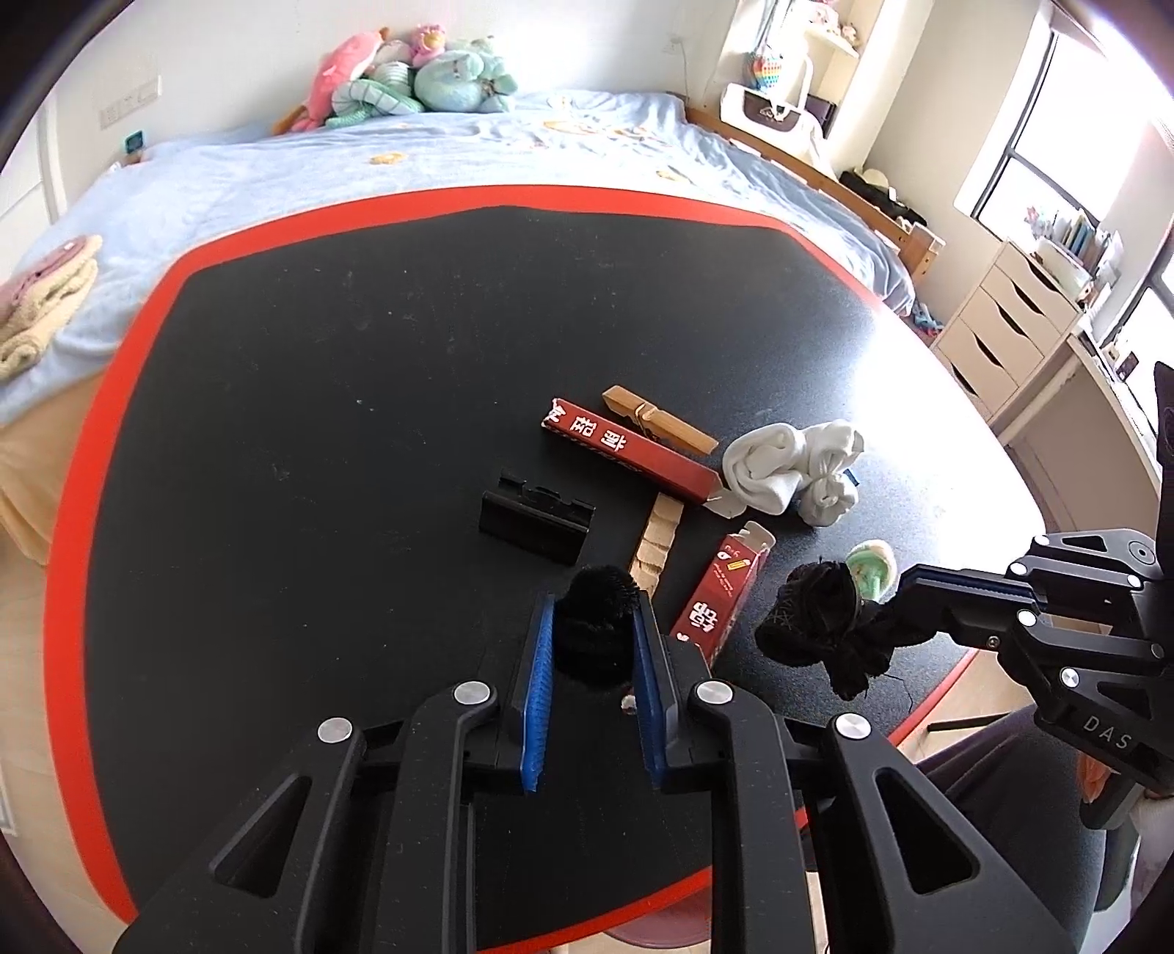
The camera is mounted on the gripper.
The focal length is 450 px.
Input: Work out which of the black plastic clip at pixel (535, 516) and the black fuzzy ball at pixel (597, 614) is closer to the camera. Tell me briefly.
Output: The black fuzzy ball is nearer the lens.
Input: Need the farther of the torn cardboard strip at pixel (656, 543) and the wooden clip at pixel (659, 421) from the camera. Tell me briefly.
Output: Looks like the wooden clip.
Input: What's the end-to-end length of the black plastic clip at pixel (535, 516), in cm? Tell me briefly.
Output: Maybe 4cm.
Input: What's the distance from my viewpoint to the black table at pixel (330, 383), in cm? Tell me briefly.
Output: I'd say 19cm.
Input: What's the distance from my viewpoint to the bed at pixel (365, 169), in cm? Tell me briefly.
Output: Looks like 52cm.
